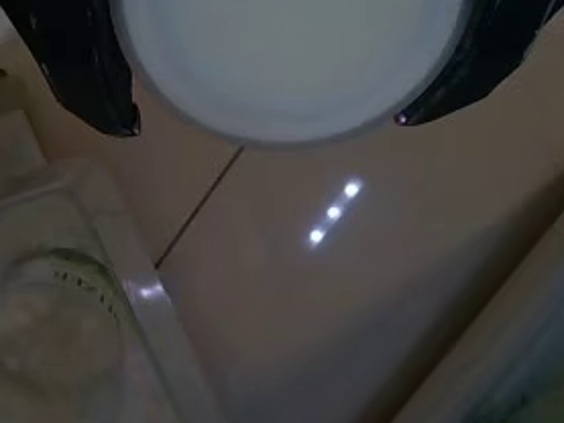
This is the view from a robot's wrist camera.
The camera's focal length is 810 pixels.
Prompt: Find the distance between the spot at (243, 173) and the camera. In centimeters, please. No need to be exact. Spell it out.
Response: Seventy-seven centimetres.

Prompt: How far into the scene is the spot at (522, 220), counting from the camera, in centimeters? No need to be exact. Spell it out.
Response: Eighty centimetres.

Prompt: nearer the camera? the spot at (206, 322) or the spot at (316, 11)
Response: The spot at (316, 11).

